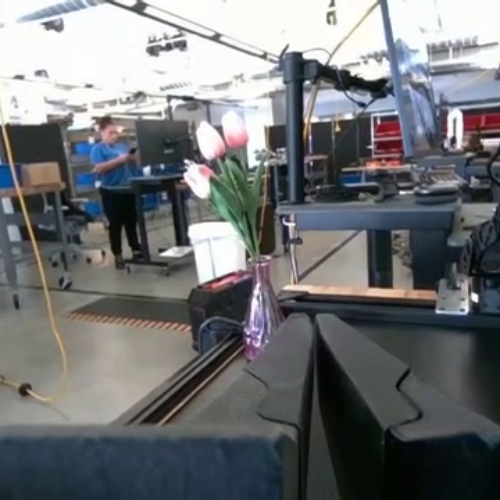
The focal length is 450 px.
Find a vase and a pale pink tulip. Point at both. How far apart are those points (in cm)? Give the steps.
Vase: at (264, 318), depth ≈ 63.1 cm
Pale pink tulip: at (211, 146), depth ≈ 57.4 cm
Offset in the image plane ≈ 23.7 cm
Depth offset = 63.1 - 57.4 = 5.7 cm
Distance = sqrt(offset in the image plane^2 + depth offset^2) = sqrt(23.7^2 + 5.7^2) = 24.4 cm
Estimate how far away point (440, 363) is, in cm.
59.7
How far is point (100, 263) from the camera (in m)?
5.074
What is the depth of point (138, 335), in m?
2.988
